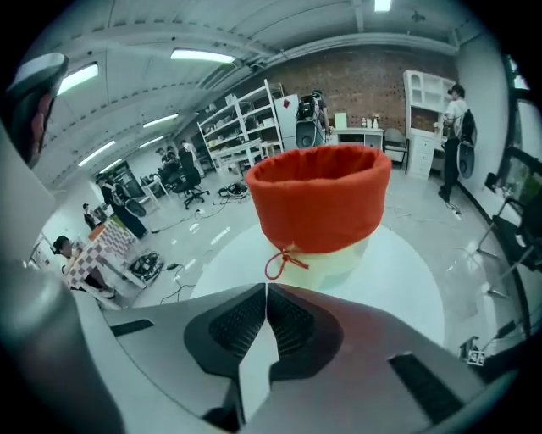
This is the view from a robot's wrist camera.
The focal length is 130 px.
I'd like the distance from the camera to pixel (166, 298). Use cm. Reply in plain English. Relative to the camera, pixel (166, 298) sits at a depth of 89.6 centimetres.
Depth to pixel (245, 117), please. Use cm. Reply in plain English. In this image, the depth of pixel (245, 117) is roughly 254.7 centimetres.
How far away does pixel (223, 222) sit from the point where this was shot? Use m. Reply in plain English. Pixel (223, 222) lies at roughly 1.658 metres from the camera.
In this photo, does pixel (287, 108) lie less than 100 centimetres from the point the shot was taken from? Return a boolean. False
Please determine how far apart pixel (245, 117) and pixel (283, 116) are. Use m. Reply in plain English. The straight-line distance between pixel (245, 117) and pixel (283, 116) is 1.012 metres.
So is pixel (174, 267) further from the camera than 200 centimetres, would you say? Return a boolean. False
